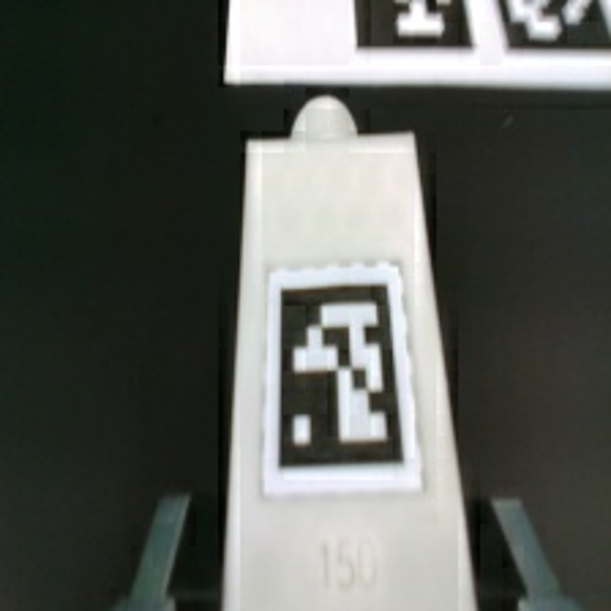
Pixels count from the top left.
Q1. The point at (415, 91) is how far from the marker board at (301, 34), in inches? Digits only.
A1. 1.9

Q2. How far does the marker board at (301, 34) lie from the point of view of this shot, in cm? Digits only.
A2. 17.2

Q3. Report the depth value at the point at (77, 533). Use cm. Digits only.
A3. 11.0

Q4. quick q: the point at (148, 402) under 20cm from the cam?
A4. Yep

